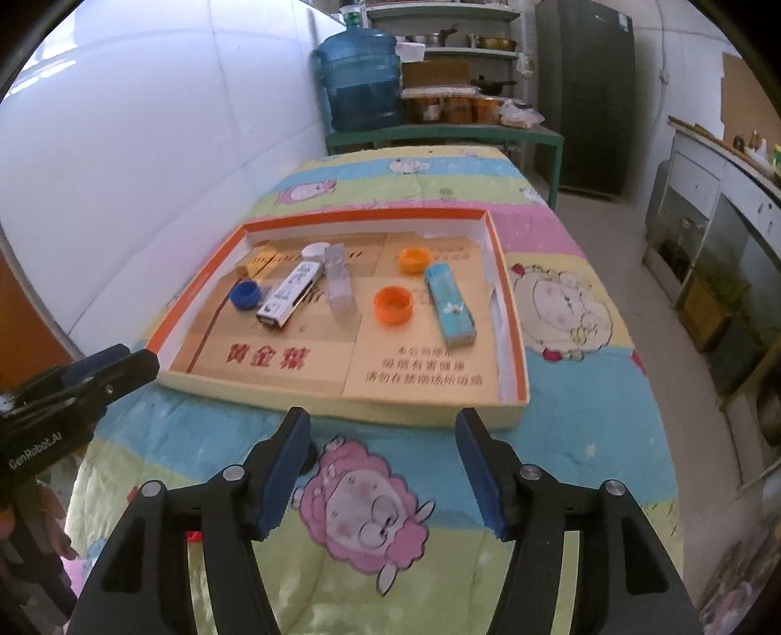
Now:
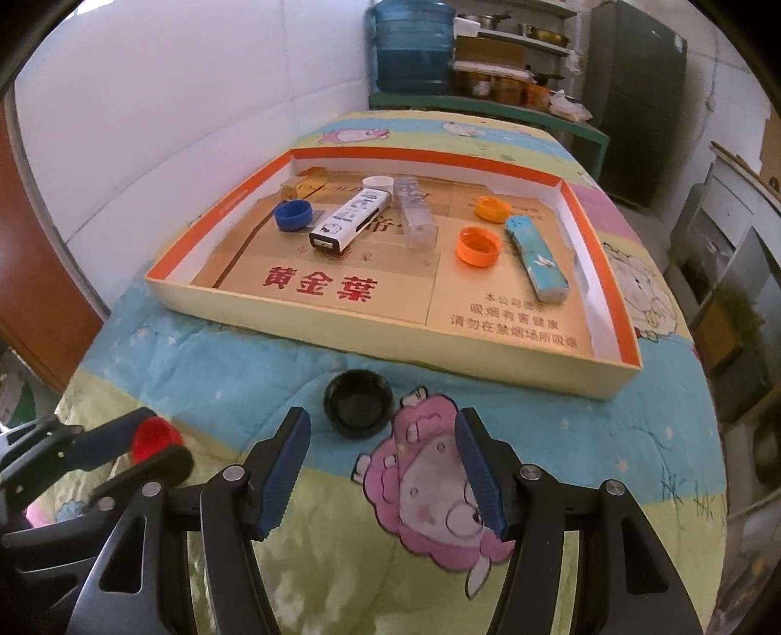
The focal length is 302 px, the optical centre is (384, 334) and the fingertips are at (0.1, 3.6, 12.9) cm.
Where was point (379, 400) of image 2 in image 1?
[306, 448]
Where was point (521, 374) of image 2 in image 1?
[420, 420]
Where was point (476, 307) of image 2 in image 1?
[388, 362]
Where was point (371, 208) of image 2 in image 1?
[305, 282]
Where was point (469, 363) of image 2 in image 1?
[375, 414]
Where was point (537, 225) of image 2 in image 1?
[456, 269]
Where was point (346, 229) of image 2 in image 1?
[284, 306]
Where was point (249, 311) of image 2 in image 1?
[214, 388]
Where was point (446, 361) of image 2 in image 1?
[358, 414]
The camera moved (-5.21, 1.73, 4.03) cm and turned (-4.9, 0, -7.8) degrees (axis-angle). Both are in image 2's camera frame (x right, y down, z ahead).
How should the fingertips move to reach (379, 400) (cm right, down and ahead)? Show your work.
In image 1: (306, 448)
Lens distortion: too large to triangulate
Depth by eye ≈ 12.8 cm
Right of the camera = (x − centre x) × depth ÷ focal length = (379 − 384) × 12.8 ÷ 302 = -0.2 cm
Down from the camera = (y − centre y) × depth ÷ focal length = (400 − 334) × 12.8 ÷ 302 = 2.8 cm
From the fingertips = (right, down, depth) − fingertips = (-0.2, 2.8, 12.8) − (0.1, 3.6, 12.9) = (-0.3, -0.8, -0.1) cm
Is that point where the fingertips would close? yes
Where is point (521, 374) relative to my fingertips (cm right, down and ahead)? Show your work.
In image 1: (420, 420)
Lens distortion: too large to triangulate
Depth by eye ≈ 13.0 cm
Right of the camera ≈ 6.4 cm
Down from the camera ≈ 1.9 cm
From the fingertips = (right, down, depth) − fingertips = (6.4, 1.9, 13.0) − (0.1, 3.6, 12.9) = (6.3, -1.7, 0.1) cm
Is that point where the fingertips would close? no
